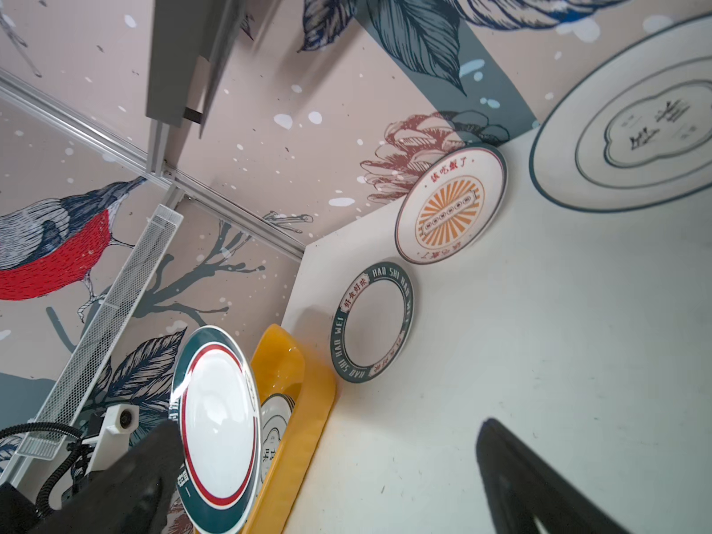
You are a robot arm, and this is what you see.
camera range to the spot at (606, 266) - 0.272 metres
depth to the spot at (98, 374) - 0.487 metres
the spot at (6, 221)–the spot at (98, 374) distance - 0.340 metres
